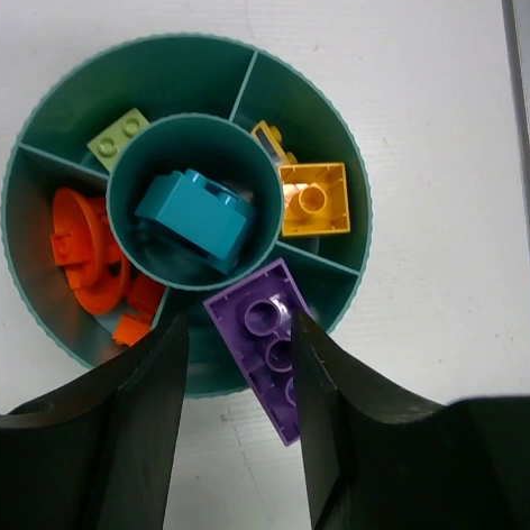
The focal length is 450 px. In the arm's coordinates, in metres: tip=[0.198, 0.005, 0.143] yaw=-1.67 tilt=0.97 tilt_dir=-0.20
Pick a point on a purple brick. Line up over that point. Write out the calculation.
Purple brick: pixel (250, 313)
Going straight down, the gripper lands at: (234, 319)
Offset right in the picture ≈ 0.007 m
Offset up in the picture ≈ 0.002 m
Picture right, in the arm's axes = (cos(yaw), sin(yaw)) = (cos(-1.67), sin(-1.67)) = (-0.099, -0.995)
Picture up, in the arm's axes = (-sin(yaw), cos(yaw)) = (0.995, -0.099)
Move = offset right · picture right + offset up · picture up = 0.007 · (-0.099, -0.995) + 0.002 · (0.995, -0.099) = (0.001, -0.007) m
Goal = tip + move = (0.198, 0.005) + (0.001, -0.007) = (0.199, -0.002) m
Length of the move = √(0.001² + (-0.007)²) = 0.007 m
Lined up before the move (within 0.02 m)? 0.007 < 0.02, so yes
